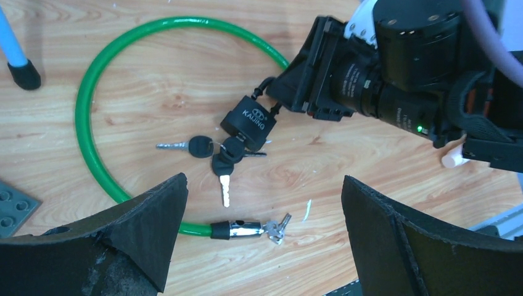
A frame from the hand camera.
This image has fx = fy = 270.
| the black padlock along-axis offset from the jaw tips | 13.8 cm |
| the black padlock horizontal side vs hand | left |
